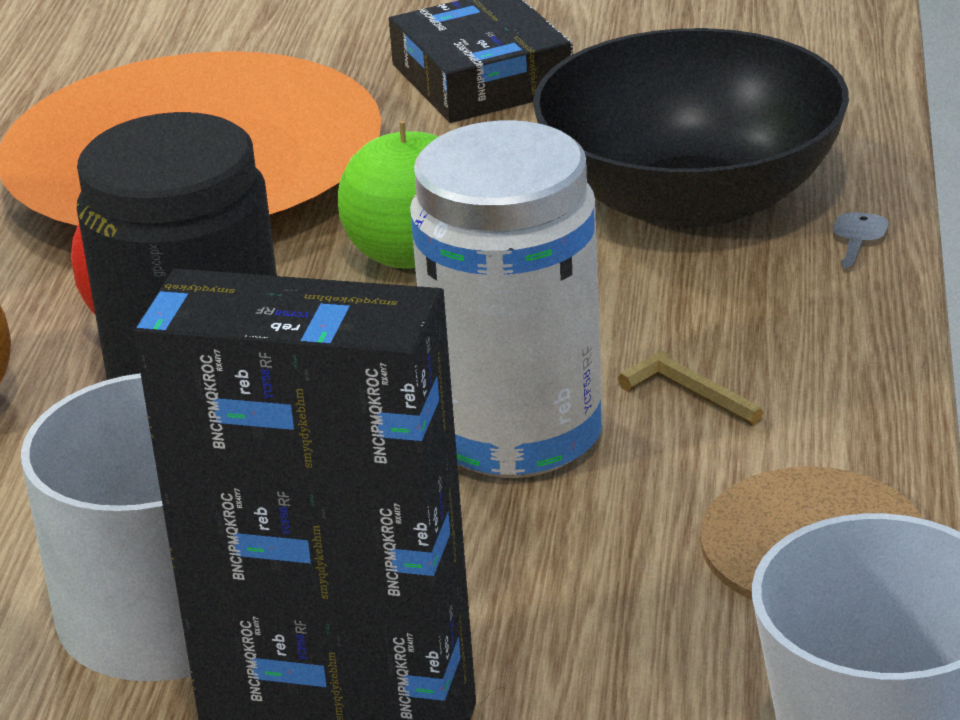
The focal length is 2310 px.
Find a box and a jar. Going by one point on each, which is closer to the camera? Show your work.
Box: pixel (476, 54), depth ≈ 119.4 cm
Jar: pixel (513, 291), depth ≈ 87.7 cm
Comparison: 87.7 < 119.4
Closer: jar
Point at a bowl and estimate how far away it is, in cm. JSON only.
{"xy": [695, 121], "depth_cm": 115.4}
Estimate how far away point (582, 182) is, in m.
0.88
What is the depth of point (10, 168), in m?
1.14
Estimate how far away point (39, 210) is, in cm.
110.1
